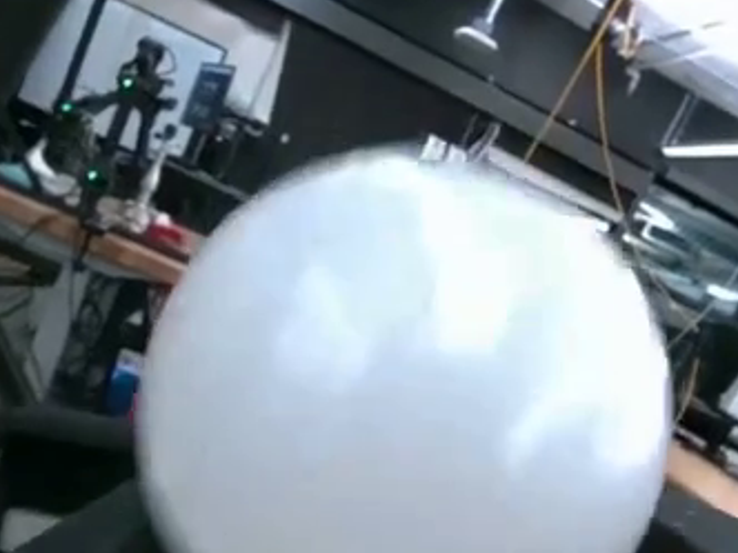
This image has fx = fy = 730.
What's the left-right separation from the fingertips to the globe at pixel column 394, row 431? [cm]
Approximately 0.4 cm to the left.
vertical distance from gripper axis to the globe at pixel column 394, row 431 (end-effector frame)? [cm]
2.7 cm up in the tool frame.
